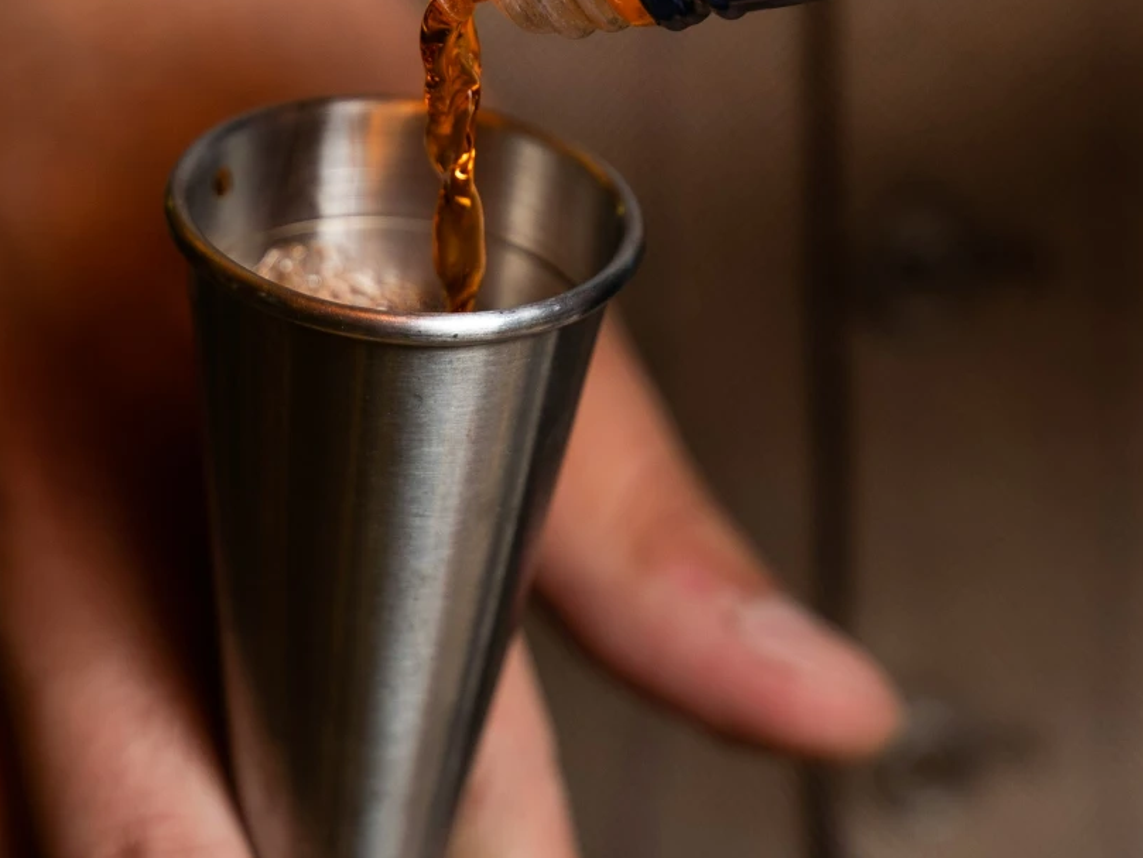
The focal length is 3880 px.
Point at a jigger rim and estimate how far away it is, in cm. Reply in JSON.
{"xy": [399, 324], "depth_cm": 31.4}
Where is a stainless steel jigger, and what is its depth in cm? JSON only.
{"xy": [372, 632], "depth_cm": 33.8}
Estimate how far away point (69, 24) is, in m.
0.386
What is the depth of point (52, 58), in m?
0.384
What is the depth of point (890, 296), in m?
0.451
